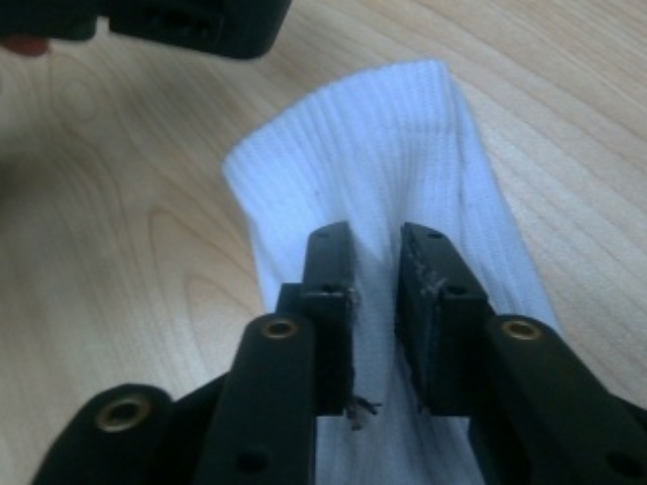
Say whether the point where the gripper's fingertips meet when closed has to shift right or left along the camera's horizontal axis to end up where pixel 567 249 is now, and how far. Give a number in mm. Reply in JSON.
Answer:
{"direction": "right", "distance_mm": 53}

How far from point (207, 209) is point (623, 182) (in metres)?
0.121

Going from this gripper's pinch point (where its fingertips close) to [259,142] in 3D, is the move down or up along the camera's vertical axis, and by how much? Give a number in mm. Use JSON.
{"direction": "up", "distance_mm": 34}

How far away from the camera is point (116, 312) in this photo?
0.447ft

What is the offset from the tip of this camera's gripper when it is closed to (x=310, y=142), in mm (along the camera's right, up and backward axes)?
(-14, 32, -1)

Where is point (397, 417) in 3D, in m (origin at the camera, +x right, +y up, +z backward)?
(0.015, -0.036, -0.089)

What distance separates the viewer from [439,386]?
75 millimetres

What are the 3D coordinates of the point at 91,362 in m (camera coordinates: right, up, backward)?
(-0.069, -0.036, -0.132)

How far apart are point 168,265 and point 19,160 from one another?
0.275ft

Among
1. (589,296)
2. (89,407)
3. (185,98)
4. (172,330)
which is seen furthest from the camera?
(185,98)

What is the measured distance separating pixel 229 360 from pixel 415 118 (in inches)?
3.22

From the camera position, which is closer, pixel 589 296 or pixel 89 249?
pixel 589 296

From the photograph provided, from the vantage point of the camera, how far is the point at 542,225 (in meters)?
0.117

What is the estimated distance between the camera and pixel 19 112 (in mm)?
178

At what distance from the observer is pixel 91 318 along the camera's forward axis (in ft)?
0.451

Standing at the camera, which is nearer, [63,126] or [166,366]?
[166,366]

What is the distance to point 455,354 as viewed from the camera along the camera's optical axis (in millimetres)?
73

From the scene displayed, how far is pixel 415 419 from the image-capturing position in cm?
8.9

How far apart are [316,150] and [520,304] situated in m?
0.061

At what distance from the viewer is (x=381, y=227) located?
97 millimetres

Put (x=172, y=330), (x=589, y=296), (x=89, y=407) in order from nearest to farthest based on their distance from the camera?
(x=89, y=407) < (x=589, y=296) < (x=172, y=330)

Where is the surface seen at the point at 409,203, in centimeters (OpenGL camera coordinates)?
(2.0, 0.9, -10.3)

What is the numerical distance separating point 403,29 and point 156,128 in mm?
93

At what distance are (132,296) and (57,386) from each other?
0.034 meters

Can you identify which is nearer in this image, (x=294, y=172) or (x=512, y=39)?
(x=294, y=172)

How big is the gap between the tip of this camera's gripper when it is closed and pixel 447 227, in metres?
0.023

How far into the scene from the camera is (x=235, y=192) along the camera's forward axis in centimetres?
12.9
